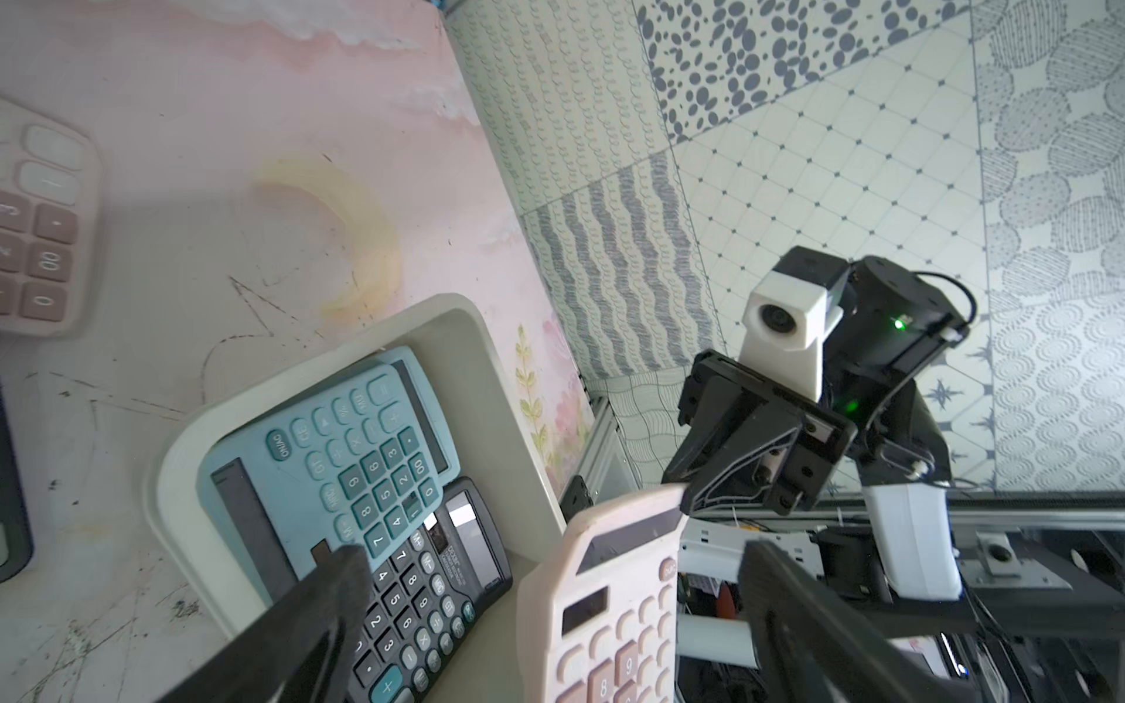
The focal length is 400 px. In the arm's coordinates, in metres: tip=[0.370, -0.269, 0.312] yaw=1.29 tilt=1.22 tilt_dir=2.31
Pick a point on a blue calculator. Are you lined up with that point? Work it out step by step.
Blue calculator: pixel (334, 472)
Going straight down, the gripper lands at: (231, 559)
Gap right in the image: about 0.046 m
Gap up in the image: about 0.047 m
Image right, in the arm's axes = (cos(yaw), sin(yaw)) = (cos(1.29), sin(1.29)) = (0.277, 0.961)
Image up, in the arm's axes = (-sin(yaw), cos(yaw)) = (-0.961, 0.277)
Move = gap right * image right + gap up * image up = 0.046 * (0.277, 0.961) + 0.047 * (-0.961, 0.277) = (-0.032, 0.057) m
Target = tip + move = (0.370, -0.269) + (-0.032, 0.057) = (0.338, -0.212) m
Distance to move = sqrt((-0.032)^2 + 0.057^2) = 0.065 m
Lined up (within 0.02 m)? 0.065 >= 0.02, so no
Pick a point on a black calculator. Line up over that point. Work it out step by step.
Black calculator: pixel (443, 577)
Going straight down, the gripper lands at: (231, 559)
Gap right in the image: about 0.170 m
Gap up in the image: about -0.015 m
Image right, in the arm's axes = (cos(yaw), sin(yaw)) = (cos(1.29), sin(1.29)) = (0.277, 0.961)
Image up, in the arm's axes = (-sin(yaw), cos(yaw)) = (-0.961, 0.277)
Move = gap right * image right + gap up * image up = 0.170 * (0.277, 0.961) + (-0.015) * (-0.961, 0.277) = (0.062, 0.159) m
Target = tip + move = (0.370, -0.269) + (0.062, 0.159) = (0.432, -0.110) m
Distance to move = sqrt(0.062^2 + 0.159^2) = 0.171 m
Lined up before the move (within 0.02 m)? 0.171 >= 0.02, so no
